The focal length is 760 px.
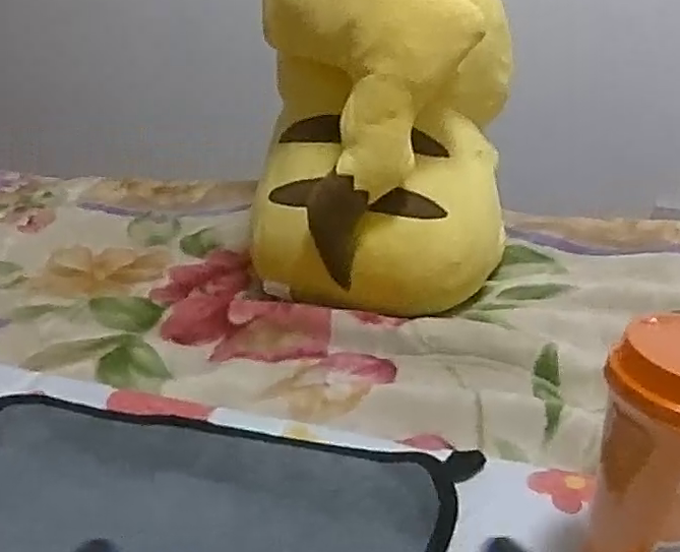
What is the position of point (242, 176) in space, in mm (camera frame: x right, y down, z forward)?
(-231, -241, 1787)

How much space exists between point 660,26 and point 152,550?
4.975 ft

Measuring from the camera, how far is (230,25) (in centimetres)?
166.4

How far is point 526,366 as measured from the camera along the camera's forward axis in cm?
60.3

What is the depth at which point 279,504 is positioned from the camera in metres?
0.387

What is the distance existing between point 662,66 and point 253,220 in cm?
117.5

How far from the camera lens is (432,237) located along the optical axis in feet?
2.141

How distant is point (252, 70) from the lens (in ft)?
5.552

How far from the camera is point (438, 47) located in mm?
589

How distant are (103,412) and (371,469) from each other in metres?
0.180

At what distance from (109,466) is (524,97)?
138.4cm

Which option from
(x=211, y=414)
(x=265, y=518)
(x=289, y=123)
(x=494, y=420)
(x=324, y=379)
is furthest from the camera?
(x=289, y=123)

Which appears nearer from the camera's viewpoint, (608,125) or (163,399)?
(163,399)

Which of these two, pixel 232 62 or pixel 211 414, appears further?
pixel 232 62

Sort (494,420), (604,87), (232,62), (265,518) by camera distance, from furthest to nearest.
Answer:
(232,62) > (604,87) > (494,420) > (265,518)

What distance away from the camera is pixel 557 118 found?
1.581m

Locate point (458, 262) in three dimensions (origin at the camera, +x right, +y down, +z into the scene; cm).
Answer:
(10.6, -1.3, 67.1)

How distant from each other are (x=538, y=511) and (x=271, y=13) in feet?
1.497

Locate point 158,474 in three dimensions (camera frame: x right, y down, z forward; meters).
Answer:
(-0.104, 0.111, 0.408)

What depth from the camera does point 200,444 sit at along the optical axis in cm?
43.8

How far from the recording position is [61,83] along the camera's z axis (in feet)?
5.903

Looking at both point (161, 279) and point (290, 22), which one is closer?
point (290, 22)

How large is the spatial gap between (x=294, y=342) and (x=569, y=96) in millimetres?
1165
